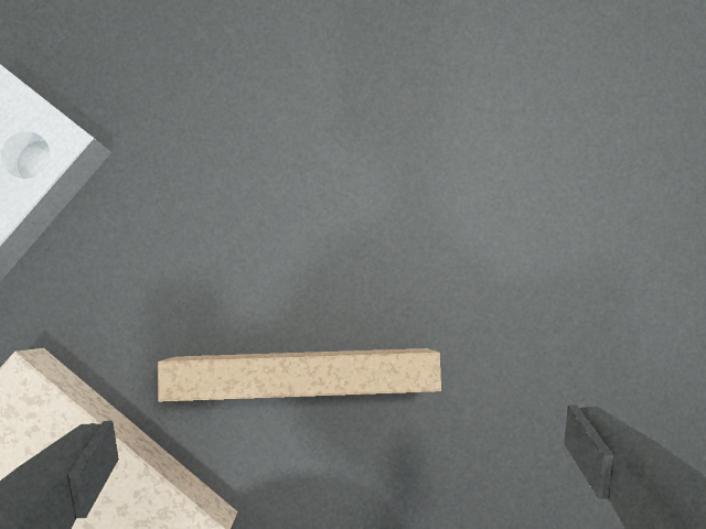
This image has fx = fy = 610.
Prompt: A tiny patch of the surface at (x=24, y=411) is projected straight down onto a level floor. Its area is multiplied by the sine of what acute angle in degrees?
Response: 90 deg.

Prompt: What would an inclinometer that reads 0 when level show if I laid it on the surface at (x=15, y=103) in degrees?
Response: 0 deg.

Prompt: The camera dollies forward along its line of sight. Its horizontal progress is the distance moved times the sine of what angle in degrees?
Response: 6 deg.

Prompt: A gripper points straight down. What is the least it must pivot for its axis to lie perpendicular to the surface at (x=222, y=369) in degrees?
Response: 0 deg.

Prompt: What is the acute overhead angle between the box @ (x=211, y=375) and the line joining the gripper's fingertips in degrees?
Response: 0 deg.

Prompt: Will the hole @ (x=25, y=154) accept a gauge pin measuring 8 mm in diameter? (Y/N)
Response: Y.

